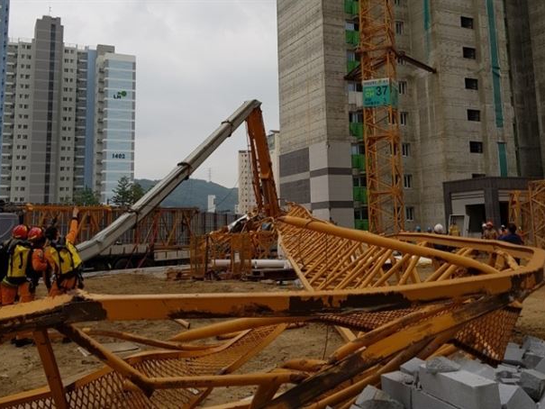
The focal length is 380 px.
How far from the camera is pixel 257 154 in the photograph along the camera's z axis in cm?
1451

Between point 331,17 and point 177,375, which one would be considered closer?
point 177,375

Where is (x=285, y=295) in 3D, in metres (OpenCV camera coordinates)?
(0.07, 0.51, 2.17)

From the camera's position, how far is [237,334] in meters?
5.01

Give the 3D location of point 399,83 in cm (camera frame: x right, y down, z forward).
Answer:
(1120, -1068, 3376)

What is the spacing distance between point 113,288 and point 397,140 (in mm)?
23106

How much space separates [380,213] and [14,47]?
83.2 m

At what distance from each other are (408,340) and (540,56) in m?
43.0

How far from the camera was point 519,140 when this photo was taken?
1488 inches

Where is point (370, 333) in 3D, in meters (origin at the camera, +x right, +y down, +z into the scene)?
(0.70, 0.92, 2.71)

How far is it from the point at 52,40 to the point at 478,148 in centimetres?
8013

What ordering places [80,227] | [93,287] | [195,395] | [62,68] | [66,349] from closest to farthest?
1. [195,395]
2. [66,349]
3. [93,287]
4. [80,227]
5. [62,68]

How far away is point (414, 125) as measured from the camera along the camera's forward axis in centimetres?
3349

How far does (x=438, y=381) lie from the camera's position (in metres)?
2.50

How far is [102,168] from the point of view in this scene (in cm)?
7857

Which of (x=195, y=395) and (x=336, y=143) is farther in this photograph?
(x=336, y=143)

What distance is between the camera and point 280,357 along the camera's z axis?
5.44 m

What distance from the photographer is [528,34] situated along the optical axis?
3770 cm

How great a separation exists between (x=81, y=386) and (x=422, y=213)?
108 ft

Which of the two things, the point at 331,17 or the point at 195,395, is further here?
the point at 331,17

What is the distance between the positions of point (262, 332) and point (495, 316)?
98.7 inches

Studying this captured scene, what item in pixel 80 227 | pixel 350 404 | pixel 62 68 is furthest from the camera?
pixel 62 68

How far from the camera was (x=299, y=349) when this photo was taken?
19.0 ft
